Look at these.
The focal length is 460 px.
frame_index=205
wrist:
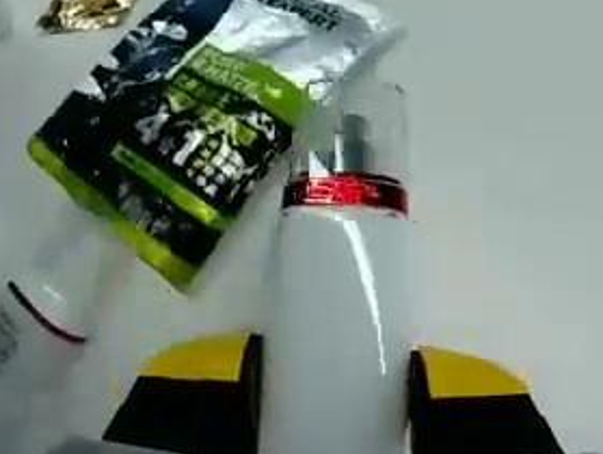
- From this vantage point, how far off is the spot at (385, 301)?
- 11.2 cm
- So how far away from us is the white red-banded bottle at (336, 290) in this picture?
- 11.2 cm
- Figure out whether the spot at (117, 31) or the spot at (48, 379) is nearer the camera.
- The spot at (48, 379)
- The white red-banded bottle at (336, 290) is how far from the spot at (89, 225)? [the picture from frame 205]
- 11.4 cm
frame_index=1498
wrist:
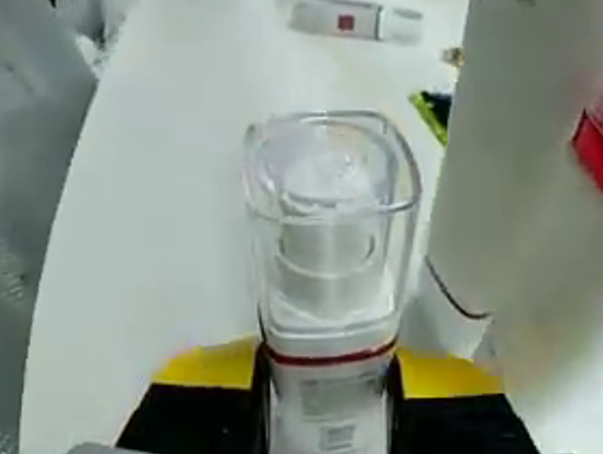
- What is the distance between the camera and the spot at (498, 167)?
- 11.6 cm
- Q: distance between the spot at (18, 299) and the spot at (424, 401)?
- 22.8 cm
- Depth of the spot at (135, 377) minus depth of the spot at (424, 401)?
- 9.0 cm
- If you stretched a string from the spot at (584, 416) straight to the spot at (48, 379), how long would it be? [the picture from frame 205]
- 19.4 cm
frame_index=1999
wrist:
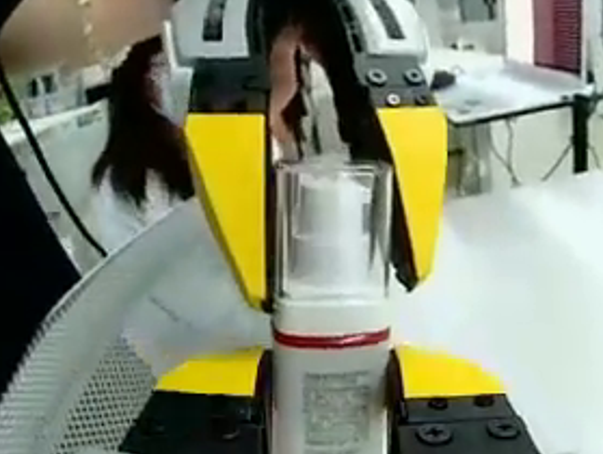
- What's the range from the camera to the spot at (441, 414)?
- 8.3 cm
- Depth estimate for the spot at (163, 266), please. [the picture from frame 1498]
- 21.5 cm
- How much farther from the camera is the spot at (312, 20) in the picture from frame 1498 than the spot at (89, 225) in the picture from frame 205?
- 23.0 cm
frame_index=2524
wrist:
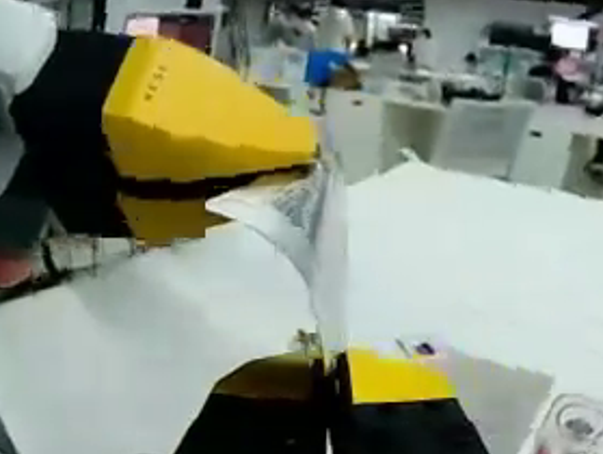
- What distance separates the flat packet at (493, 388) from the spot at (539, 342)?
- 35.4 cm
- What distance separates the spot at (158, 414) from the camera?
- 40.8 cm
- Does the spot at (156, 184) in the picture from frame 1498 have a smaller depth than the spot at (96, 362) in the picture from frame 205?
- No
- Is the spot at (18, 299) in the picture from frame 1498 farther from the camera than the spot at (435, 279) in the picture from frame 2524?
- No
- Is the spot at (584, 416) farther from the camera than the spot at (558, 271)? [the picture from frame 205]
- No
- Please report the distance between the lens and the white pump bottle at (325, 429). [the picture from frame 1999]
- 10.1 cm
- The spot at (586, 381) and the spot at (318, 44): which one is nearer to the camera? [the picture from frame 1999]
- The spot at (318, 44)
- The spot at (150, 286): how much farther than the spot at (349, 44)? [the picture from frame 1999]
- 15.0 cm
